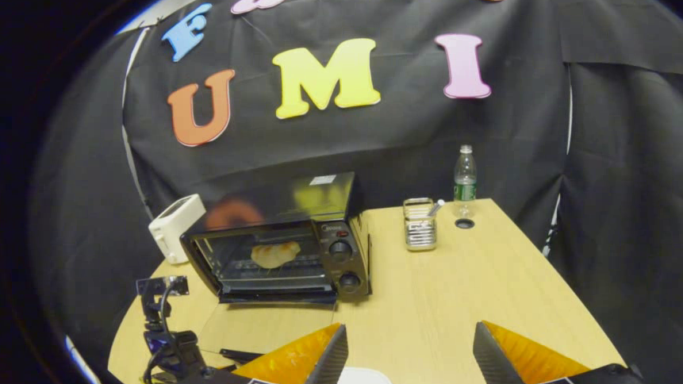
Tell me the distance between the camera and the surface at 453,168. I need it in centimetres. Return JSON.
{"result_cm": 83.3}
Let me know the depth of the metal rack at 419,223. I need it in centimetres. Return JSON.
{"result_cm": 54.3}
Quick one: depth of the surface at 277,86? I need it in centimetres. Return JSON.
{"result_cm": 79.2}
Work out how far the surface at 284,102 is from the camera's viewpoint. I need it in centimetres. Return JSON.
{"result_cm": 80.7}
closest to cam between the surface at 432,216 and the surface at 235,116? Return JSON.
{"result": "surface at 432,216"}
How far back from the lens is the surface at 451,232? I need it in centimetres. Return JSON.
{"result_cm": 56.8}
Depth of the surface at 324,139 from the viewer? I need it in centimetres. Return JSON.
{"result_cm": 83.7}
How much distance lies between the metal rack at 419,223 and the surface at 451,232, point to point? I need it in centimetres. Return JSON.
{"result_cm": 10.1}
